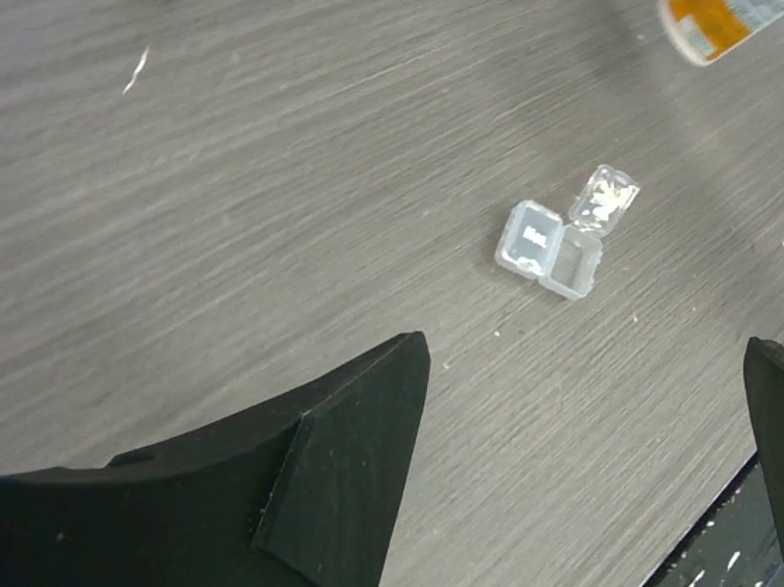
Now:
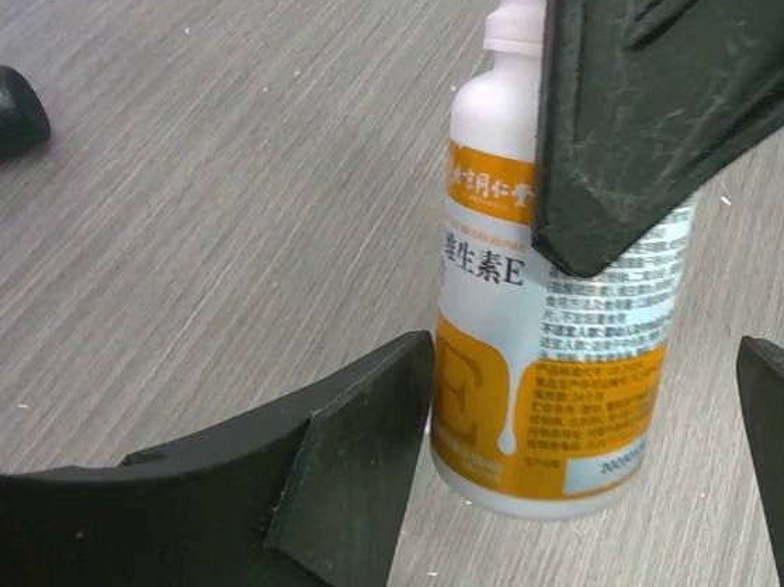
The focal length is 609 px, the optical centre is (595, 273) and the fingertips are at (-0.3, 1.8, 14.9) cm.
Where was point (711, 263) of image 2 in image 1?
[750, 283]
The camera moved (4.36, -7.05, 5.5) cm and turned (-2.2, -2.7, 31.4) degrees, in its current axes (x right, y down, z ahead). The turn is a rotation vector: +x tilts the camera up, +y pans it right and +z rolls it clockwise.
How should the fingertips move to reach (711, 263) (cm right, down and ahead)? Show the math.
In image 1: (750, 283)
Lens distortion: small
Without the rotation = (750, 283) rotated by (2.2, 2.7, -31.4) degrees = (756, 169)
Parallax in y = 169 − 263 = -94 px
Pixels from centre = 169 − 273 = -104 px
Depth = (focal length × move down − pixels from centre × move ahead) / parallax = (609 × (-7.05) − (-104) × 5.5) / (-94) = (-4293.45 − (-572)) / (-94) = -3721.45 / (-94) = 39.6 cm
Right of the camera = (x − centre x) × depth / focal length = (711 − 595) × 39.6 / 609 = 7.5 cm
Down from the camera = (y − centre y) × depth / focal length = (263 − 273) × 39.6 / 609 = -0.7 cm
Offset = (right, down, depth) − fingertips = (7.5, -0.7, 39.6) − (-0.3, 1.8, 14.9) = (7.8, -2.5, 24.7) cm
Between the fingers? no
